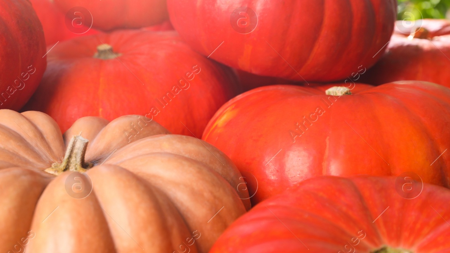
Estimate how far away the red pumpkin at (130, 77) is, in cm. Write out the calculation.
Endpoints: (42, 77), (238, 86)
True size ≈ 18.6 cm
Size in pixels = √((238 - 42)² + (86 - 77)²) = 196 px
Focal length ≈ 1150 px
Depth = focal length · true size / size in pixels = 1150 · 18.6 / 196 = 109.1 cm
